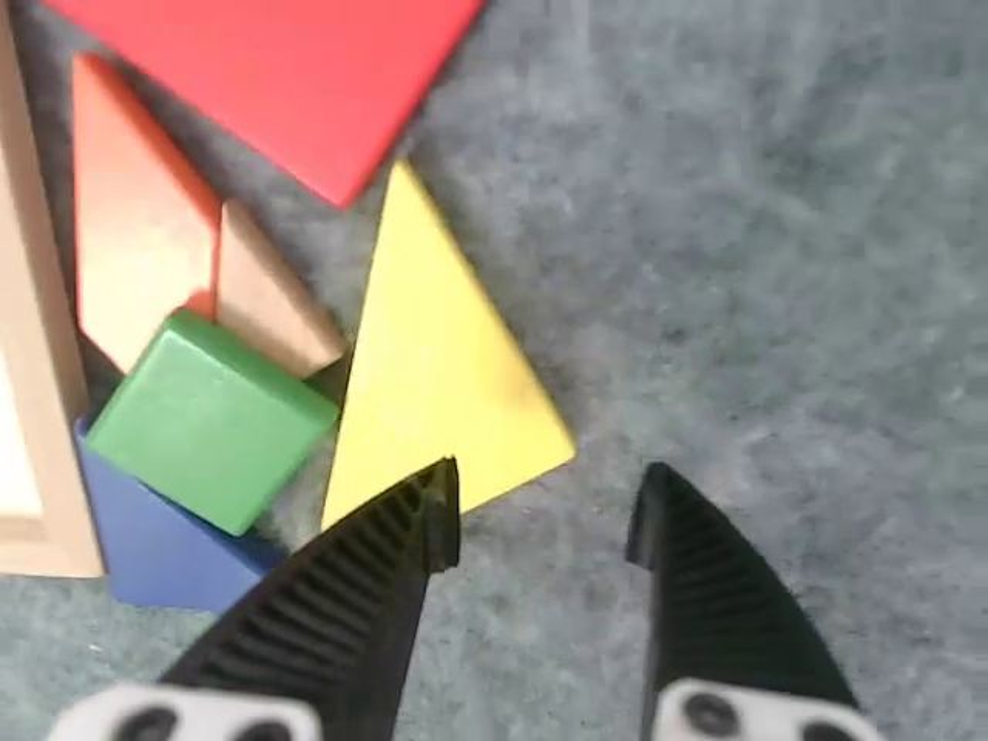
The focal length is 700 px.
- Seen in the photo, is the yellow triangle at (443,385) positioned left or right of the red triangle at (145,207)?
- right
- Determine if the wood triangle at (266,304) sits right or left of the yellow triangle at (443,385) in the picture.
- left
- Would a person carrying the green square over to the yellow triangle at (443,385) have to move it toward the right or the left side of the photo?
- right
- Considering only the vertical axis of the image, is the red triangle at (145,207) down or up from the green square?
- up
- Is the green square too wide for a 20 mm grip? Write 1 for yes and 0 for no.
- 1
